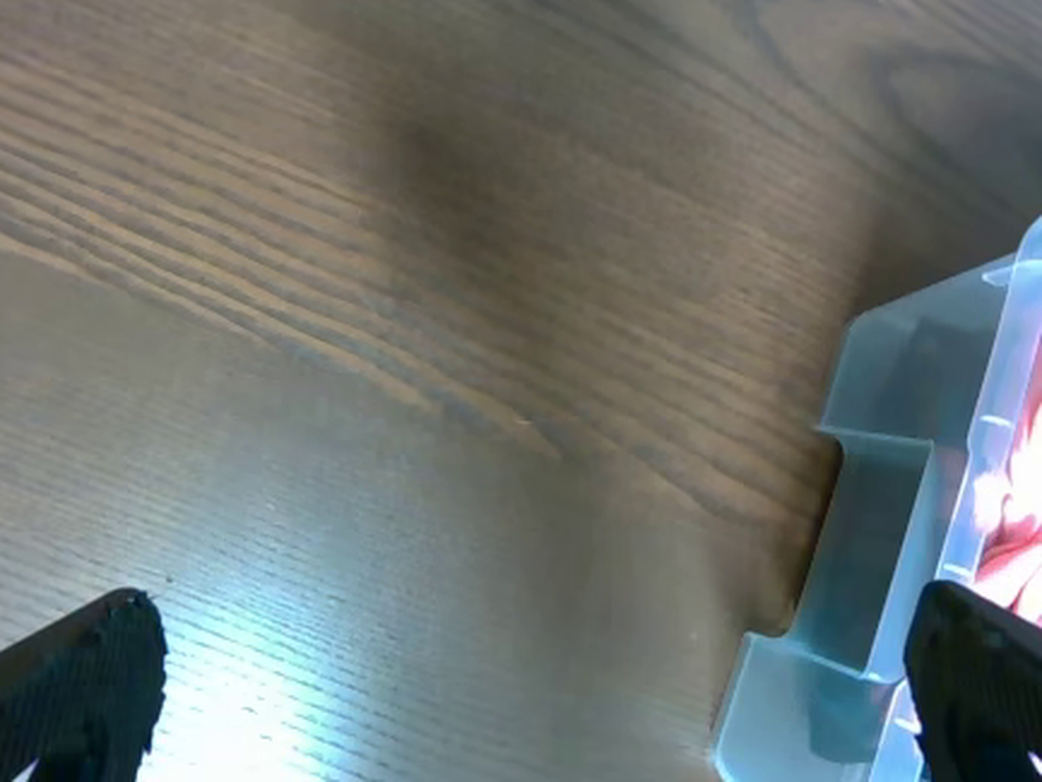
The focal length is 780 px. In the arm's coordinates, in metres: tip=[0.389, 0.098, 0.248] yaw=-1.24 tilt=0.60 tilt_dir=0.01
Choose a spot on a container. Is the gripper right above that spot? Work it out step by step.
Container: at (927, 395)
Going straight down, the gripper lands at: (390, 491)
Gap right in the picture: about 0.209 m
Gap up in the picture: about 0.042 m
Picture right, in the arm's axes = (cos(yaw), sin(yaw)) = (cos(-1.24), sin(-1.24)) = (0.325, -0.946)
Picture up, in the arm's axes = (-sin(yaw), cos(yaw)) = (0.946, 0.325)
Move = gap right * picture right + gap up * picture up = 0.209 * (0.325, -0.946) + 0.042 * (0.946, 0.325) = (0.108, -0.184) m
New position = tip + move = (0.389, 0.098) + (0.108, -0.184) = (0.497, -0.086) m
Length of the move = sqrt(0.108^2 + (-0.184)^2) = 0.213 m
Lined up (within 0.02 m)? 0.213 >= 0.02, so no
